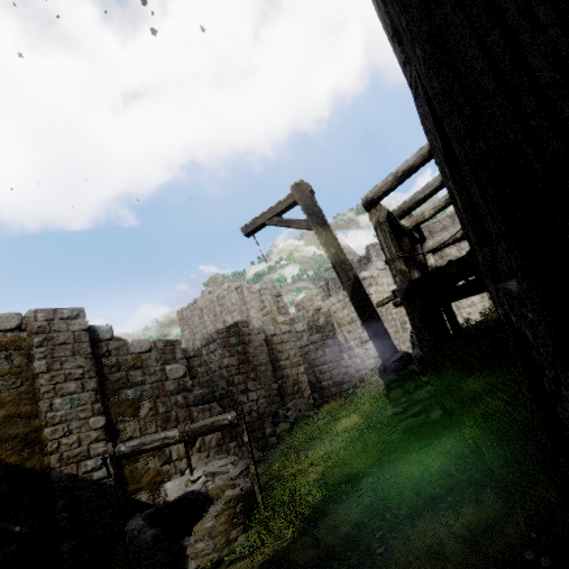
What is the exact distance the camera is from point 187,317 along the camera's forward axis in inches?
1441

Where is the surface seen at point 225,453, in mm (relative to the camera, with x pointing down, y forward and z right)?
(5438, 13562, -1871)

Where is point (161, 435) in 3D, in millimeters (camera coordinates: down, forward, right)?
(2492, 7088, -2007)

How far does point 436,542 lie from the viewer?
274 centimetres

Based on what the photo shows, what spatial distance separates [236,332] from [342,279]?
28.7ft

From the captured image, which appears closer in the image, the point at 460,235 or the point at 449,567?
the point at 449,567

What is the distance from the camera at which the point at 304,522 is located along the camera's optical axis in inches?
201

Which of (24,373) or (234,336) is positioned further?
(234,336)

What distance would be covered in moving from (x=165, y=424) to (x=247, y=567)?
8.42 metres

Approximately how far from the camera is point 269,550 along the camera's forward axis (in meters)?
4.95

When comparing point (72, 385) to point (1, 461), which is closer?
point (1, 461)

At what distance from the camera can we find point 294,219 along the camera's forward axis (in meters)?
7.67

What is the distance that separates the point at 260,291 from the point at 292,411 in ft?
48.0

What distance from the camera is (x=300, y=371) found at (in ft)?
77.2

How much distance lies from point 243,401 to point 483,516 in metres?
12.2

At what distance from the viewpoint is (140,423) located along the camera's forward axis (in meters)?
12.3

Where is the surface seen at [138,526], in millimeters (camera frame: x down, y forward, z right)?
(3533, 6265, -2097)

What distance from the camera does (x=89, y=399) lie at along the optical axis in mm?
11463

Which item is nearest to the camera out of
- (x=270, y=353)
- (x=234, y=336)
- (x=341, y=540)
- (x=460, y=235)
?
(x=341, y=540)

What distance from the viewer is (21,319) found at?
11.5 metres

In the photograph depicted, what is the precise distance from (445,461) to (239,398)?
35.4 ft

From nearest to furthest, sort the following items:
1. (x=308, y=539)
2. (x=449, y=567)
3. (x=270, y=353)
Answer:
(x=449, y=567), (x=308, y=539), (x=270, y=353)

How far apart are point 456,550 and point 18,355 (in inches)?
456
